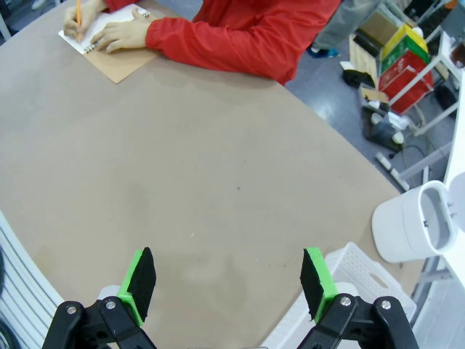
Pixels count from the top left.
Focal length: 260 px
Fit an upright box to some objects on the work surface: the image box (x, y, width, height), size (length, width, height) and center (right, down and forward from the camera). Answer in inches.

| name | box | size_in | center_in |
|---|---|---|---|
| white plastic trash bin | [372, 181, 87, 81] | [5.9, 5.2, 5.4] | [14.2, 3.8, 16.7] |

